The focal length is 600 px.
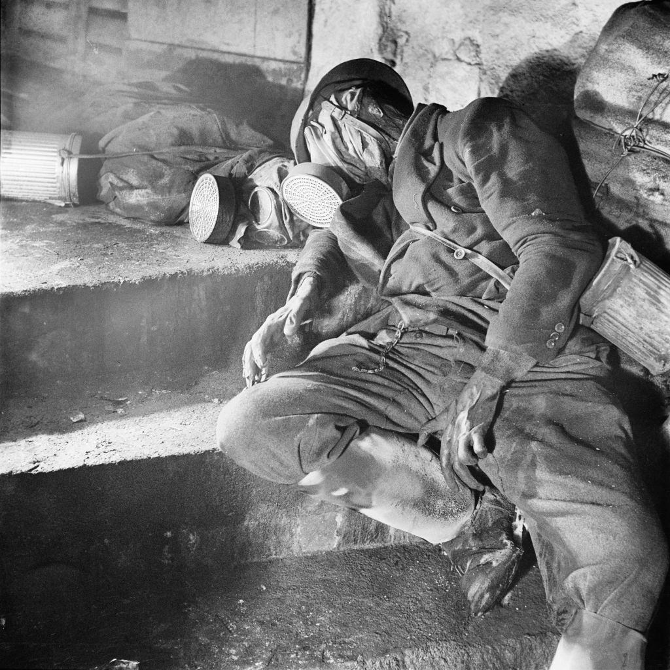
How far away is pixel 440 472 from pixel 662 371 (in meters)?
0.87

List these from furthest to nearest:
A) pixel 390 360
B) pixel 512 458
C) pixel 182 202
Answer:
pixel 182 202, pixel 390 360, pixel 512 458

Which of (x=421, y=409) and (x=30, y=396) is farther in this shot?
(x=30, y=396)

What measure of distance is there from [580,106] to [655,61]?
29 cm

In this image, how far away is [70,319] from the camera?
284 cm

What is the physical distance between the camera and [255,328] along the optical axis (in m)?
3.30

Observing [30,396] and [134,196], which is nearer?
[30,396]

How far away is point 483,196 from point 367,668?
1707mm

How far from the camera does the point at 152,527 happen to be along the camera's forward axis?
2.42 meters

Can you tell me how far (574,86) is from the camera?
2664 mm

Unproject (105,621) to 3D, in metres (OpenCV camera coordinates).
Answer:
(-0.86, 1.07, 2.25)

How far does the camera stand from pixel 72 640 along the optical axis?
215 cm

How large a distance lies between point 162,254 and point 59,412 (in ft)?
3.30

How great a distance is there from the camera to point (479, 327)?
229 centimetres

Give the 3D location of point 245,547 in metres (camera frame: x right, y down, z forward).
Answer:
(-0.38, 0.91, 2.56)

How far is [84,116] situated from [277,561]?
11.2 feet

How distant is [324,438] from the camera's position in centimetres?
222

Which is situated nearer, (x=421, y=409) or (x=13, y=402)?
(x=421, y=409)

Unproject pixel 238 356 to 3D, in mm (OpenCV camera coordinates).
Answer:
(-527, 120, 3270)

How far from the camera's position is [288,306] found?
2.53 m

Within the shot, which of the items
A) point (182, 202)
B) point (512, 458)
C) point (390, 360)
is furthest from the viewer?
point (182, 202)

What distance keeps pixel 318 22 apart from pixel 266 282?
2.38 meters

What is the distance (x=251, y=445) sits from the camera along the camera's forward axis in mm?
2232
